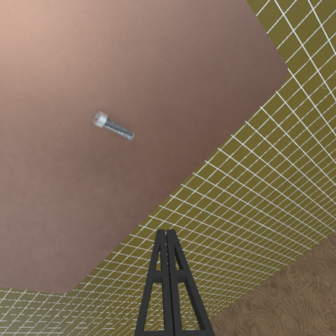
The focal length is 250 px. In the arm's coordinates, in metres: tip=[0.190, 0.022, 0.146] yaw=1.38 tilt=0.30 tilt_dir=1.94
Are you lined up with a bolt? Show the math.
Bolt: pixel (111, 125)
Spot straight below the gripper: (141, 176)
Gap right in the picture ≈ -0.017 m
Gap up in the picture ≈ 0.046 m
Picture right, in the arm's axes = (cos(yaw), sin(yaw)) = (cos(1.38), sin(1.38)) = (0.190, 0.982)
Picture up, in the arm's axes = (-sin(yaw), cos(yaw)) = (-0.982, 0.190)
Move = gap right × picture right + gap up × picture up = -0.017 × (0.190, 0.982) + 0.046 × (-0.982, 0.190) = (-0.048, -0.008) m
Goal = tip + move = (0.190, 0.022) + (-0.048, -0.008) = (0.142, 0.014) m
Length of the move = √((-0.048)² + (-0.008)²) = 0.049 m
Lined up (within 0.02 m)? 0.049 ≥ 0.02, so no
